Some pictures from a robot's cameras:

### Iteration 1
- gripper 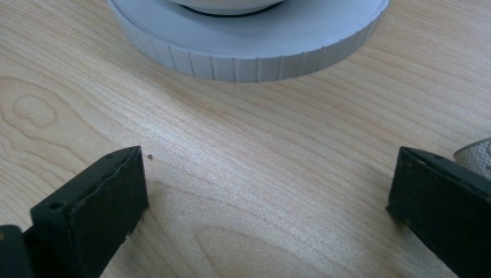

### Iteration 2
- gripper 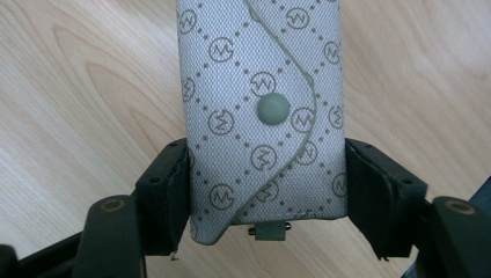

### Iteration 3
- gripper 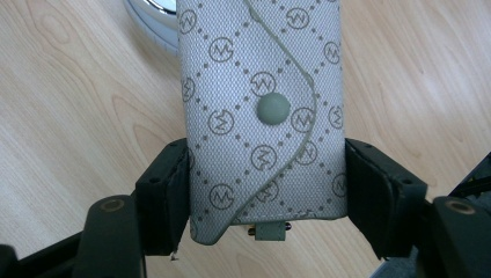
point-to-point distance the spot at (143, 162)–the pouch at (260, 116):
6 in.
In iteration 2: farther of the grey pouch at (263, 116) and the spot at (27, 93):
The spot at (27, 93).
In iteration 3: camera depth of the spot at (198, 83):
3 in.
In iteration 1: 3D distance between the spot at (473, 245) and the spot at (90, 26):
7 in.
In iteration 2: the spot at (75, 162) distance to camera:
6 in.
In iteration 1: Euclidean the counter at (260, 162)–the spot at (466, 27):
5 in.
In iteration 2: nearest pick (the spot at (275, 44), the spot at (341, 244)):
The spot at (275, 44).
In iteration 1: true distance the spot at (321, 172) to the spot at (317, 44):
2 in.
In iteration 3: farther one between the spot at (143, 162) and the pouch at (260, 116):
The spot at (143, 162).
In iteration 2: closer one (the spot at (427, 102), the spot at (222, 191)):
The spot at (222, 191).
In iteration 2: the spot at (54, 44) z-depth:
6 in.
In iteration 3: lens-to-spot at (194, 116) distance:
3 in.
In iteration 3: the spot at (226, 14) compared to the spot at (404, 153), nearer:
The spot at (226, 14).
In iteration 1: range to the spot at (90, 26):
6 in.
